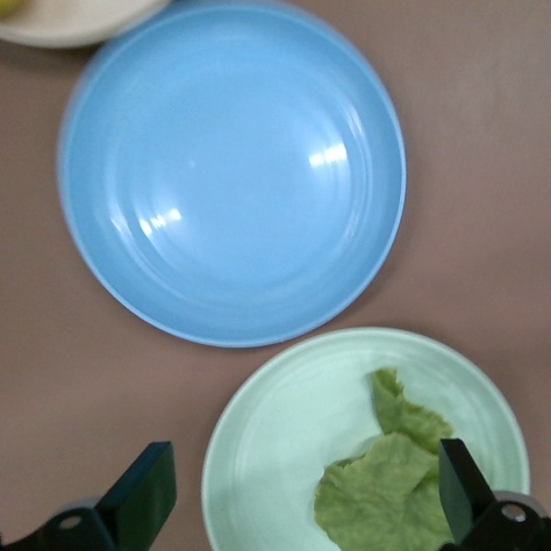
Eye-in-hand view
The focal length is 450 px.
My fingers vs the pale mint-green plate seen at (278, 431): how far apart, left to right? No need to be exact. 1 in left
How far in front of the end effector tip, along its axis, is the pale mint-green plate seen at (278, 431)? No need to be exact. About 4 in
